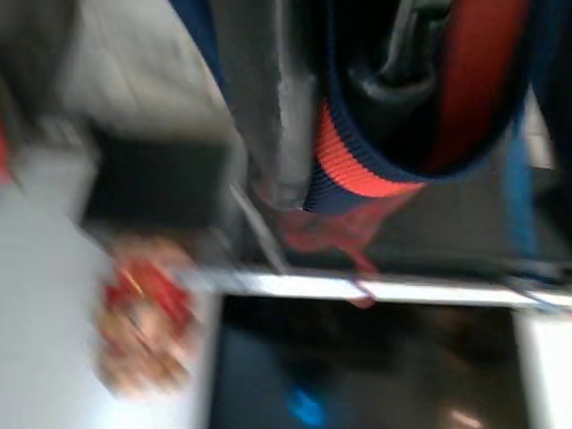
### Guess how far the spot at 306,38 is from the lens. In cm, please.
From where the picture was taken, the spot at 306,38 is about 7.2cm away.

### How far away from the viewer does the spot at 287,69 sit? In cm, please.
The camera is separated from the spot at 287,69 by 7.4cm.

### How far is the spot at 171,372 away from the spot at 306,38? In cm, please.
From the spot at 171,372 to the spot at 306,38 it is 106.3cm.

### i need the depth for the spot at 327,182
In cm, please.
Measured from the camera, the spot at 327,182 is 7.7cm away.

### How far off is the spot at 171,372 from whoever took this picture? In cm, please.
The spot at 171,372 lies at roughly 97.9cm from the camera.

